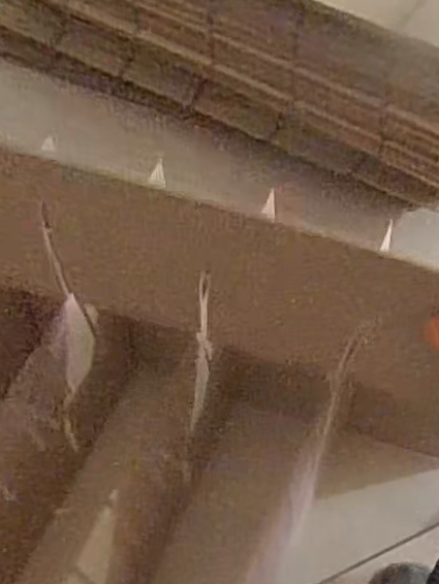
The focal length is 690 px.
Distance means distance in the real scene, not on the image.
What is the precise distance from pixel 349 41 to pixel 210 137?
0.160 meters

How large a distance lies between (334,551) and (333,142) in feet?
1.031

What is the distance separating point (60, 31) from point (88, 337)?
0.367 meters

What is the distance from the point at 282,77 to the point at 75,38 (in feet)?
0.700

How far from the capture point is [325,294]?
0.326 meters

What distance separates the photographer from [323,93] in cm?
54.9

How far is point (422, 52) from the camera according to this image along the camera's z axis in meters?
0.494

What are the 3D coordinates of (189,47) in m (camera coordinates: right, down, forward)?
(-0.022, -0.186, 0.598)

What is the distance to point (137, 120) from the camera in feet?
2.230

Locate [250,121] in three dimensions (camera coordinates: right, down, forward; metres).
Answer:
(0.027, -0.133, 0.602)

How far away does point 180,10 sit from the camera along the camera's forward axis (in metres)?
0.589

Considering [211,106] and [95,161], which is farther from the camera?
[95,161]

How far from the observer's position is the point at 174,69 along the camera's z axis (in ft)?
2.050

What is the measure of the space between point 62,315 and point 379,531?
239mm

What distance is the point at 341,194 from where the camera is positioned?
1.934 feet

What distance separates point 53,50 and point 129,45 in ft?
0.315

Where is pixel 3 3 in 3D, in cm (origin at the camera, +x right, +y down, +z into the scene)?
(-19.3, -25.3, 70.8)

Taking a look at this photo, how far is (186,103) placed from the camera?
24.90 inches

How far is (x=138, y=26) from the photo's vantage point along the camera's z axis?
62.6cm
